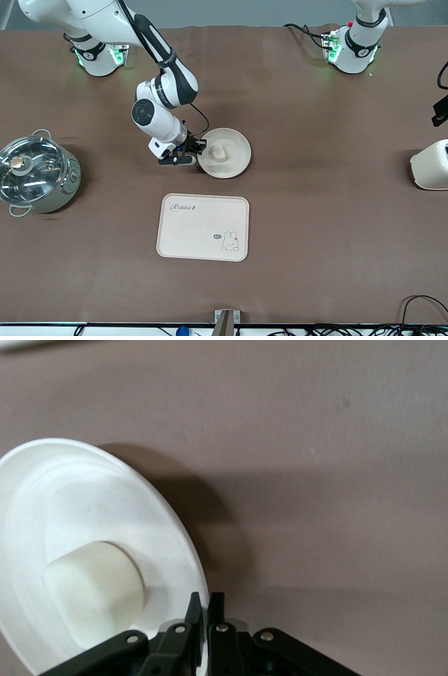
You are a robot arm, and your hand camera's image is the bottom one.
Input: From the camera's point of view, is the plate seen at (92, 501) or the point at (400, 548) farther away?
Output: The plate seen at (92, 501) is the farther one.
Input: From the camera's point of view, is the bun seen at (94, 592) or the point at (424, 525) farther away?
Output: The bun seen at (94, 592) is the farther one.
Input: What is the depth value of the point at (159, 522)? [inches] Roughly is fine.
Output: Maybe 6 in.
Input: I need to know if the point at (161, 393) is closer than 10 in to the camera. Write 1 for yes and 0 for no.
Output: 1
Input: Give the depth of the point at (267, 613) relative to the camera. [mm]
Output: Maybe 172 mm.
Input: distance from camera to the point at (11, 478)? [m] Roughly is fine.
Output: Looks like 0.17 m.
